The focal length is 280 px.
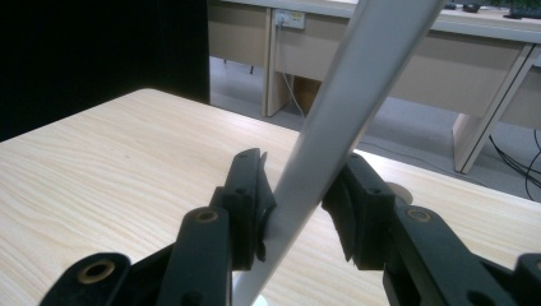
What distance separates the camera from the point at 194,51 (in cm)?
120.5

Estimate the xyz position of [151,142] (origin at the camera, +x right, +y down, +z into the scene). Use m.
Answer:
(-0.190, -0.018, 0.444)

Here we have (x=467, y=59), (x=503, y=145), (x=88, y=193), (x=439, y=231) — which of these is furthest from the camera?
(x=503, y=145)

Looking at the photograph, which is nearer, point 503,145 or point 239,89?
point 503,145

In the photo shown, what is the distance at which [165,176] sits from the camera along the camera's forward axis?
377mm

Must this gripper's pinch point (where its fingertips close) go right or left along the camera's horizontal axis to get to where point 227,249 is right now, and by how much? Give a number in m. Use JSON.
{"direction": "left", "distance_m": 0.018}

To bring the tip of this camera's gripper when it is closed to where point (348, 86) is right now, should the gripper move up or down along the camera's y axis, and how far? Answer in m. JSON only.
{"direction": "up", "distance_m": 0.022}

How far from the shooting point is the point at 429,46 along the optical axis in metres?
1.28

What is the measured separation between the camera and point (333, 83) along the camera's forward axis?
0.06 metres

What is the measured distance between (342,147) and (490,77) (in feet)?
5.12

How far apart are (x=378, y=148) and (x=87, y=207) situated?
1.60 meters

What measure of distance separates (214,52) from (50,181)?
5.563ft

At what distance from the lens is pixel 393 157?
159.9cm

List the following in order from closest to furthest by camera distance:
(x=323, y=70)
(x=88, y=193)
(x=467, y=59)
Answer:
(x=88, y=193) → (x=467, y=59) → (x=323, y=70)

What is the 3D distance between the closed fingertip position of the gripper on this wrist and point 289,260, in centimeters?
19.8

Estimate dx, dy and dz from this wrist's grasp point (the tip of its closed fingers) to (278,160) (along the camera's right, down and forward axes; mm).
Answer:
(5, 4, 312)

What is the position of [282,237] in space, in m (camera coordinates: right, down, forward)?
(0.004, 0.028, 0.091)

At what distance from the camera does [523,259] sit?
0.06 meters

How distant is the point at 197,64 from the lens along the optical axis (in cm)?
125.5

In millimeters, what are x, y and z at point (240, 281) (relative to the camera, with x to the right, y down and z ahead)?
(-12, 53, 114)

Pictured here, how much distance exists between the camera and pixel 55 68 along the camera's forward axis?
85.7 centimetres

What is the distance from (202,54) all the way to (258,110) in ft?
2.56

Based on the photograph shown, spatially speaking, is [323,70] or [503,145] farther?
[503,145]

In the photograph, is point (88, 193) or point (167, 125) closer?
point (88, 193)

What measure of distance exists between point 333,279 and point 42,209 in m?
0.33

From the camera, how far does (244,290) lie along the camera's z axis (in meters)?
0.12

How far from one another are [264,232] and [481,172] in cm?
183.9
